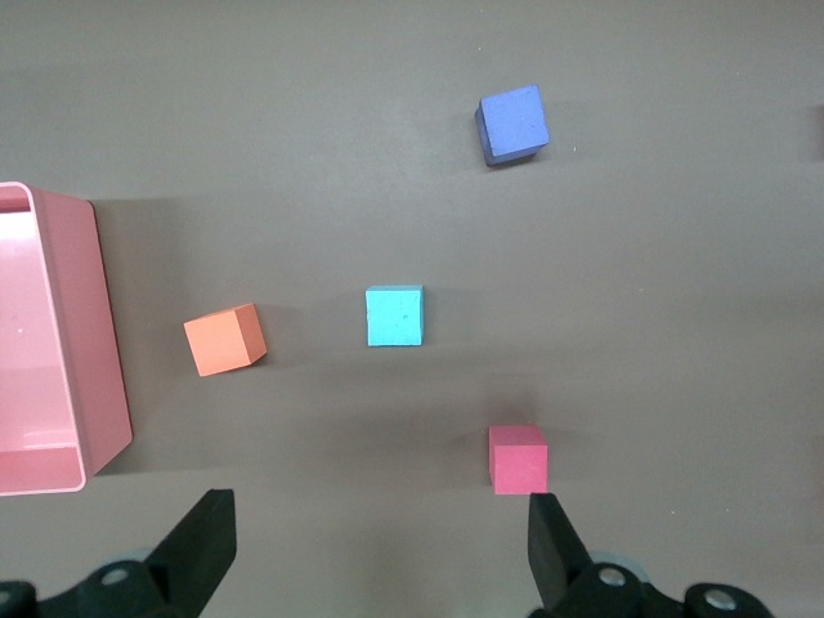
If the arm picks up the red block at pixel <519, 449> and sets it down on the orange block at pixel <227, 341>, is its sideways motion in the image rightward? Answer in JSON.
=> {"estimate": "no"}
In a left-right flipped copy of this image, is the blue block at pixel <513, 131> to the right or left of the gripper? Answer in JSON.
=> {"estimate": "left"}
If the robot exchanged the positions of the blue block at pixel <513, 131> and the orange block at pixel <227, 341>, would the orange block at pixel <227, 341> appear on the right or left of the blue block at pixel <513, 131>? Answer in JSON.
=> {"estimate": "right"}
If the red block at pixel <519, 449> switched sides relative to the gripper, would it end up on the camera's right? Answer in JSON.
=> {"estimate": "no"}
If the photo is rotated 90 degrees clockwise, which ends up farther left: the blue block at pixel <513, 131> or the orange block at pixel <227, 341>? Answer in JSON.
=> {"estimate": "the orange block"}
